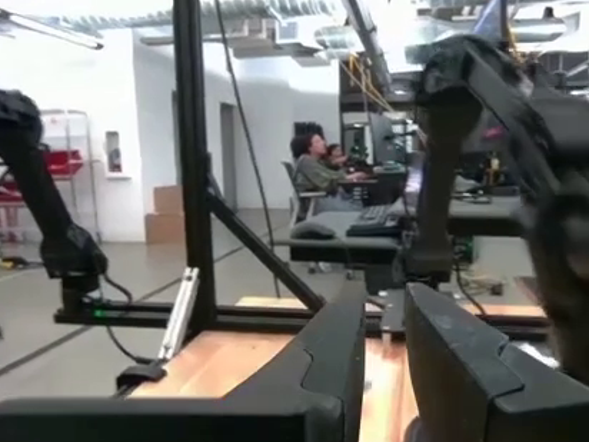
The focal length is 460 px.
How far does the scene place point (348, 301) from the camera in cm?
9.2

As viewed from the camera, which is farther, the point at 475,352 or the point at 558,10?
the point at 558,10

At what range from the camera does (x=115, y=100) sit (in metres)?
5.328

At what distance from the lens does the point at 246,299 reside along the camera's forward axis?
3.078 ft

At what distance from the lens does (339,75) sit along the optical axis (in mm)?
5510

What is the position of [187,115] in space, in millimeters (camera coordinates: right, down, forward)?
(-165, -167, 753)

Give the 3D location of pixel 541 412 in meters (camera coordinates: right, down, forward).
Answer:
(0.025, 0.019, 0.044)

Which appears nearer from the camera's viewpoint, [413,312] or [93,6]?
[413,312]

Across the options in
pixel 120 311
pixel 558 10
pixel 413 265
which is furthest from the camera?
pixel 558 10

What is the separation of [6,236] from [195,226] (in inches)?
187.27

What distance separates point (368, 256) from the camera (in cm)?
114.5

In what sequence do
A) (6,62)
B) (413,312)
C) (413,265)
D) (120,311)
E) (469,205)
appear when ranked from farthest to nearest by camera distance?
(6,62), (469,205), (120,311), (413,265), (413,312)

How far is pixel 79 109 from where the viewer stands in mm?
5406

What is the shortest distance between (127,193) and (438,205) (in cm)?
530.0

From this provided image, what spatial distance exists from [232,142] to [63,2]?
2.170 metres

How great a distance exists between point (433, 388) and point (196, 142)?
0.722 m

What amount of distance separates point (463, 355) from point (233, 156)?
19.228ft

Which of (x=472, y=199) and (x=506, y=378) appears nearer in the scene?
(x=506, y=378)

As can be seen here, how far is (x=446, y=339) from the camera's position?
0.072 metres

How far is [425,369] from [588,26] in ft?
18.953

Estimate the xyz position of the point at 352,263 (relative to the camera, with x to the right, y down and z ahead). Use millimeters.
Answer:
(148, 108, 1163)

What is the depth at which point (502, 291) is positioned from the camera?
125.73 inches

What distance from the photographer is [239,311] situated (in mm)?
844
